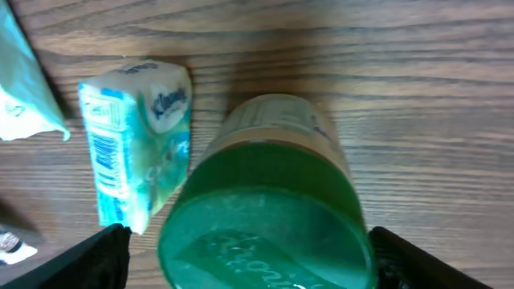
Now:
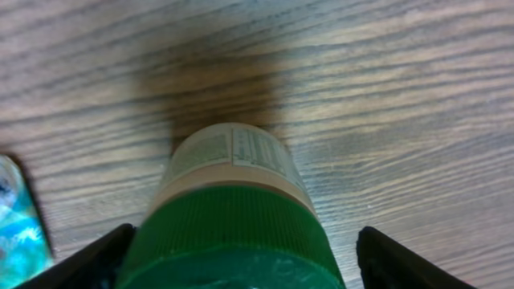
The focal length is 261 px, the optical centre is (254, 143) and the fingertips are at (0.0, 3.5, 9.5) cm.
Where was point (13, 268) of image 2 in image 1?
[170, 172]
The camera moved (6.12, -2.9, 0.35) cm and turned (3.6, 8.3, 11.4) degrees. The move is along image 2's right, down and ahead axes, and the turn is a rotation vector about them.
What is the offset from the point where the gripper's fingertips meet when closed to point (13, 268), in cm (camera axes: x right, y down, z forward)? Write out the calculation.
In image 1: (170, 172)
Lens distortion: small
Without the rotation = (170, 172) rotated by (-3.6, -8.3, -11.4) degrees = (135, 212)
Parallax in x = 135 − 13 = 122 px
Pixels from centre = 135 − 254 = -119 px
Depth = (focal length × move right − pixels from centre × move ahead) ÷ parallax = (261 × 6.12 − (-119) × 0.35) ÷ 122 = (1597.32 − (-41.65)) ÷ 122 = 1638.97 ÷ 122 = 13.4 cm
Right of the camera ≈ -12.5 cm
Down from the camera ≈ 6.5 cm
Offset = (right, down, depth) − fingertips = (-12.5, 6.5, 13.4) − (0.0, 3.5, 9.5) = (-12.5, 3.0, 3.9) cm
Between the fingers? no
